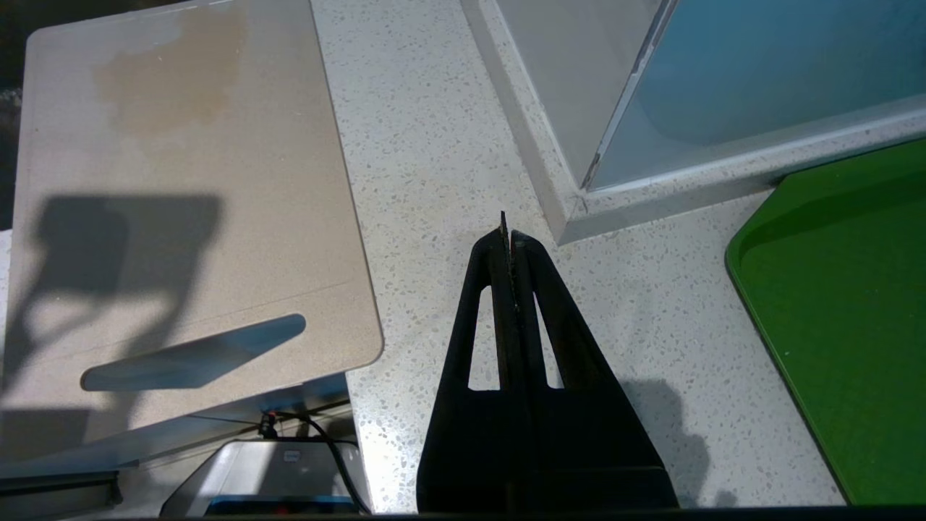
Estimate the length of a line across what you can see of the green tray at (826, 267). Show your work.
True size ≈ 20.8 cm
Edges: (826, 165), (826, 458)
Size in pixels = 458 − 165 = 293 px
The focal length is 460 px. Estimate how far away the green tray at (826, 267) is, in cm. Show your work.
Distance from the camera = focal length × true size ÷ size in pixels = 460 × 20.8 ÷ 293 = 32.7 cm
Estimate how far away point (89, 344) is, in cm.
30.3
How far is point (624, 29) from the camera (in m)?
0.218
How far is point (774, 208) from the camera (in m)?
0.338
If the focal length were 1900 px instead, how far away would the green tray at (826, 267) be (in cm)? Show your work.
Distance from the camera = focal length × true size ÷ size in pixels = 1900 × 20.8 ÷ 293 = 134.9 cm
